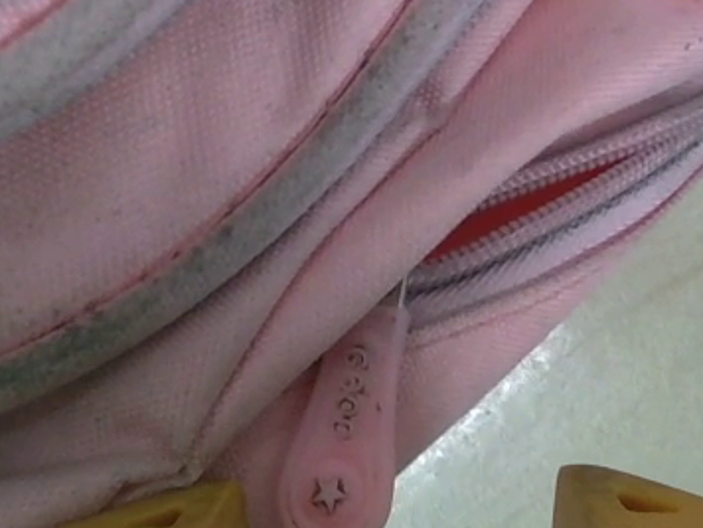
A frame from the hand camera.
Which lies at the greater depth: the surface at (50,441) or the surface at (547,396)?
the surface at (547,396)

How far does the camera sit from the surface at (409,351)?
approx. 9.1 centimetres

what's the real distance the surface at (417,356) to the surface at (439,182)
approx. 2.2 centimetres

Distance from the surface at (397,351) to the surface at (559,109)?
approx. 3.2 centimetres

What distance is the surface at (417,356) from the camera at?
approx. 9.2 centimetres

